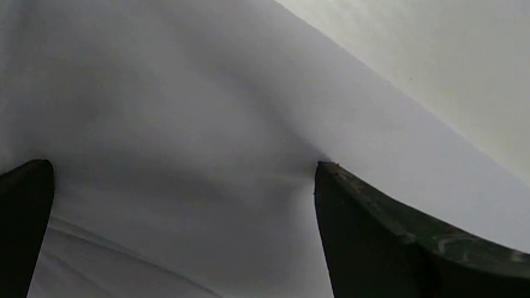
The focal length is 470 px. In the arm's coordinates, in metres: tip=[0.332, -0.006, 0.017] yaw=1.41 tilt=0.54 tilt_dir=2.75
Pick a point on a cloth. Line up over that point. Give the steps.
Cloth: at (101, 51)
Where the gripper would land: (180, 170)
Gap right in the picture ≈ -0.022 m
Gap up in the picture ≈ 0.039 m
Picture right, in the arm's axes = (cos(yaw), sin(yaw)) = (cos(1.41), sin(1.41)) = (0.160, 0.987)
Picture up, in the arm's axes = (-sin(yaw), cos(yaw)) = (-0.987, 0.160)
Move = gap right × picture right + gap up × picture up = -0.022 × (0.160, 0.987) + 0.039 × (-0.987, 0.160) = (-0.042, -0.015) m
New position = tip + move = (0.332, -0.006) + (-0.042, -0.015) = (0.290, -0.021) m
Length of the move = √((-0.042)² + (-0.015)²) = 0.045 m
Lined up before moving (within 0.02 m)? 0.045 ≥ 0.02, so no
